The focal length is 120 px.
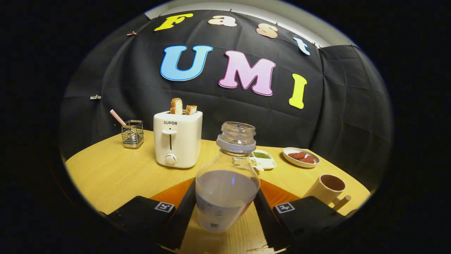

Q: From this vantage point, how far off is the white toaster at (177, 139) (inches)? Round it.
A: I'd estimate 10 inches.
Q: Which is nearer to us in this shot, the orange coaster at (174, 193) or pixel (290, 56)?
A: Pretty sure it's the orange coaster at (174, 193).
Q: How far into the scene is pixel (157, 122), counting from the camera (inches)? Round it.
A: Looks like 9 inches.
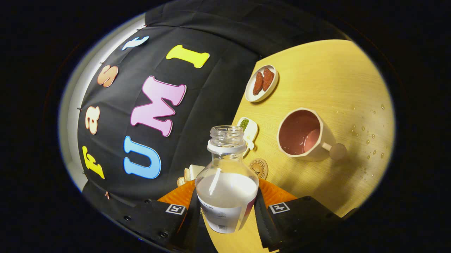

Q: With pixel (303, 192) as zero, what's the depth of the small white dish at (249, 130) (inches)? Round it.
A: 11 inches.
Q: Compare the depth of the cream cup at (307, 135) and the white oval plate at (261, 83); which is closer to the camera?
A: Should be the cream cup.
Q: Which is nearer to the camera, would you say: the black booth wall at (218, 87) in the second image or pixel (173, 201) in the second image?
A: Pixel (173, 201) in the second image.
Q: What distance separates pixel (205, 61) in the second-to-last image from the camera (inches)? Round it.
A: It's 21 inches away.
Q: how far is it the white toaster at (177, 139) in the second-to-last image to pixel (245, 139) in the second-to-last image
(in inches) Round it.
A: I'd say 8 inches.
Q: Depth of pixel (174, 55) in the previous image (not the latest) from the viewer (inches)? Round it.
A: Around 19 inches.
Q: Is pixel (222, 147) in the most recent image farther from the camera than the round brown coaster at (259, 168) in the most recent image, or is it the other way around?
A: I'd go with the round brown coaster at (259, 168) in the most recent image.
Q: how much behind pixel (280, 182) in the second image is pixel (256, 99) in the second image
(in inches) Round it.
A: Around 8 inches, I think.
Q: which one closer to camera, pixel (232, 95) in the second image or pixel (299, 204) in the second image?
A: The nearer one is pixel (299, 204) in the second image.
